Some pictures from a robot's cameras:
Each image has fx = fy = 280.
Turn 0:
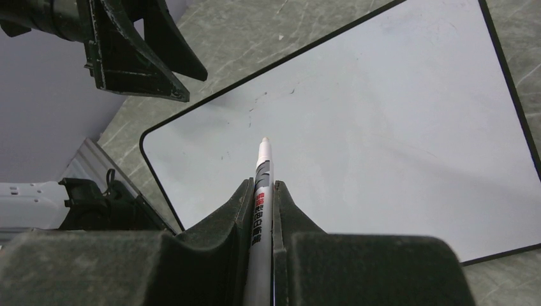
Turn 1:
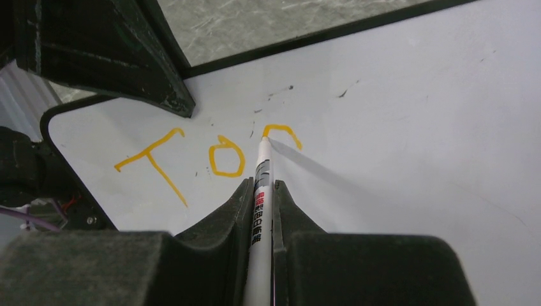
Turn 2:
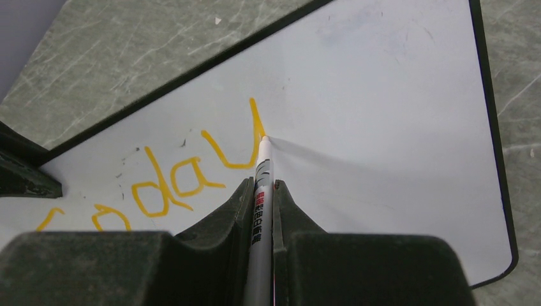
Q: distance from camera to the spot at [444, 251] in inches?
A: 1.3 inches.
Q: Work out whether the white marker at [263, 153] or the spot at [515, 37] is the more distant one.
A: The spot at [515, 37].
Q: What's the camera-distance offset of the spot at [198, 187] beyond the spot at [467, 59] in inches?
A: 1.4 inches.
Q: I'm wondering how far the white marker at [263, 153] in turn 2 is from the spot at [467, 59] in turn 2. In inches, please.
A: 5.3 inches.
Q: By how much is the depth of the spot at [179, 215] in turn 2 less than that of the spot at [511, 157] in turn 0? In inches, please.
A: 2.8 inches.
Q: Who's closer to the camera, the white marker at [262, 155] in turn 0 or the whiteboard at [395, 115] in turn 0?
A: The white marker.
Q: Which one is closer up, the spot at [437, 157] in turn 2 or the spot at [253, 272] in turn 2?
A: The spot at [253, 272] in turn 2.
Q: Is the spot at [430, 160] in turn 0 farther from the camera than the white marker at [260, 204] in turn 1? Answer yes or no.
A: Yes.
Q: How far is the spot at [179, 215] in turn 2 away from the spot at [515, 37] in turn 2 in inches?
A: 16.1 inches.
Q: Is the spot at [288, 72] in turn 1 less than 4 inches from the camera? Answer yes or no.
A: No.
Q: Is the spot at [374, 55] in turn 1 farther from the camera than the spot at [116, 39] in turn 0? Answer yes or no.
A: No.
